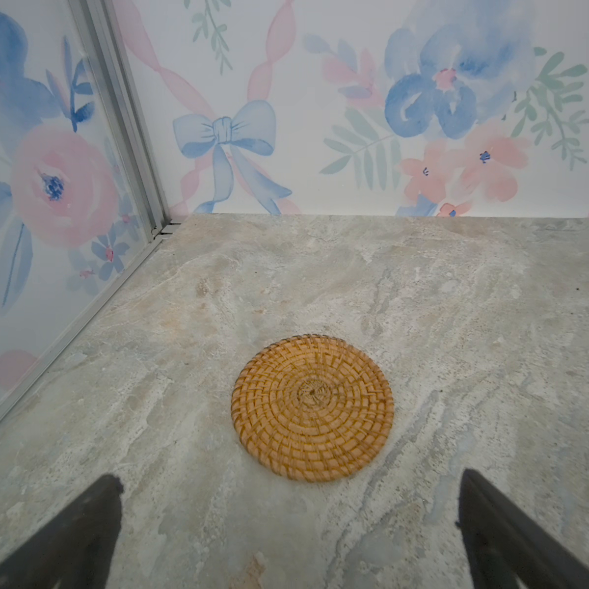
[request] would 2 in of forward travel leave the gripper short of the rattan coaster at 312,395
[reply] yes
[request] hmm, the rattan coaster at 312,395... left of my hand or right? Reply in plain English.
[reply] The rattan coaster at 312,395 is positioned to the gripper's right.
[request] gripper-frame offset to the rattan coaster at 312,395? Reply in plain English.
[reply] Using the gripper's own axes, the move from the fingertips to the rattan coaster at 312,395 is 0.7 in to the right, 2.5 in down and 4.2 in forward.
